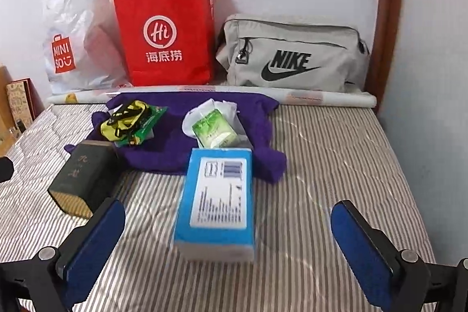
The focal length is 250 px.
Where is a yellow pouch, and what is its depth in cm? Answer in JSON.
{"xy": [123, 119], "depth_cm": 45.2}
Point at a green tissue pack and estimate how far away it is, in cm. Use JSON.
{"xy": [215, 132], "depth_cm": 41.5}
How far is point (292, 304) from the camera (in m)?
0.24
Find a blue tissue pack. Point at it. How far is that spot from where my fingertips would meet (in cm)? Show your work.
Where the fingertips would meet: pixel (230, 199), depth ≈ 12.9 cm
Blue tissue pack: pixel (217, 203), depth ≈ 29.5 cm
Ahead = object depth - fingertip depth = 29.5 - 12.9 = 16.6 cm
Right of the fingertips ≈ -1.4 cm
Down from the fingertips ≈ 5.2 cm
Straight-line distance = √(ahead² + right² + down²) = √(16.6² + (-1.4)² + 5.2²) = 17.5 cm
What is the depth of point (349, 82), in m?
0.65
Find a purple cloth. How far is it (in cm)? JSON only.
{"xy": [174, 146], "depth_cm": 46.3}
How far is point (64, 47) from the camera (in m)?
0.53
